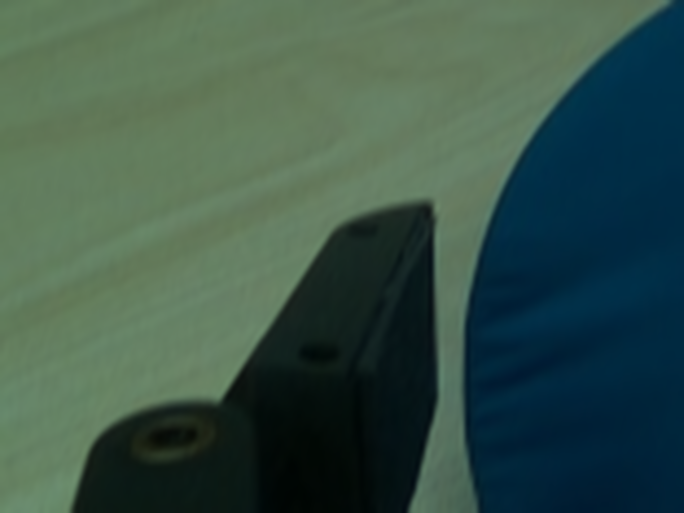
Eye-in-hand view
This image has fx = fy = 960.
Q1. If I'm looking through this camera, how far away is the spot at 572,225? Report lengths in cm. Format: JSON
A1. {"answer_cm": 13.4}

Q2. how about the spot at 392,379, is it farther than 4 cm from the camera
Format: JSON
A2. {"answer": true}

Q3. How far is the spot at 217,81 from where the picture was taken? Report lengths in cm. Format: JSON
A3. {"answer_cm": 21.4}

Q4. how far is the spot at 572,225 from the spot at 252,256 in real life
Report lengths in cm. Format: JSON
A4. {"answer_cm": 7.2}

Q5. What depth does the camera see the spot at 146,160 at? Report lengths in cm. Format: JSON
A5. {"answer_cm": 20.6}

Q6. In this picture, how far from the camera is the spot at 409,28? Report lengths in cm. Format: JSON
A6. {"answer_cm": 21.0}

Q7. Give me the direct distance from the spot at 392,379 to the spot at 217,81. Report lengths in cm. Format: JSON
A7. {"answer_cm": 13.9}

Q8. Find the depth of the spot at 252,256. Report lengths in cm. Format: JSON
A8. {"answer_cm": 18.7}

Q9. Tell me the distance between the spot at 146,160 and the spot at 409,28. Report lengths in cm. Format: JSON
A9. {"answer_cm": 6.1}

